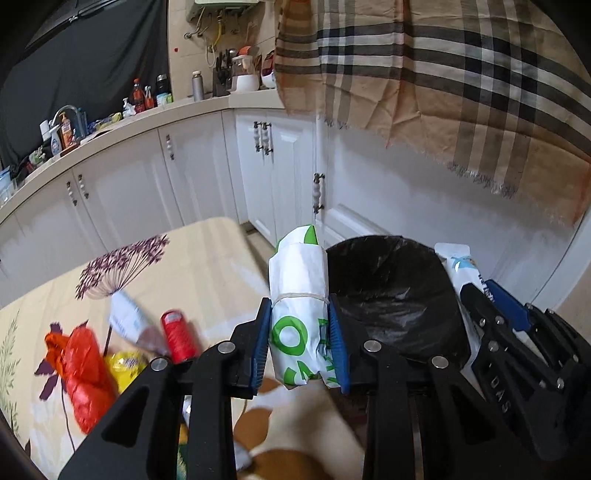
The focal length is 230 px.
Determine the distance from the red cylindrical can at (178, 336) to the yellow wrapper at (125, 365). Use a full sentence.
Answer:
The red cylindrical can at (178, 336) and the yellow wrapper at (125, 365) are 2.3 inches apart.
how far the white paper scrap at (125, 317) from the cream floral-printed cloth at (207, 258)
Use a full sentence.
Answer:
The real-world distance between the white paper scrap at (125, 317) and the cream floral-printed cloth at (207, 258) is approximately 4.7 inches.
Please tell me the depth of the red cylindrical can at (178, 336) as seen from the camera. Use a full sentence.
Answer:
Seen from the camera, the red cylindrical can at (178, 336) lies at a depth of 5.8 inches.
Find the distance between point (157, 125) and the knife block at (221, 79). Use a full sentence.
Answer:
The real-world distance between point (157, 125) and the knife block at (221, 79) is approximately 22.8 inches.
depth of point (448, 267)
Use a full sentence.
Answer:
The depth at point (448, 267) is 6.3 inches.
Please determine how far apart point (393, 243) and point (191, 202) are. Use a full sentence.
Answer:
Taking depth into account, point (393, 243) and point (191, 202) are 37.8 inches apart.
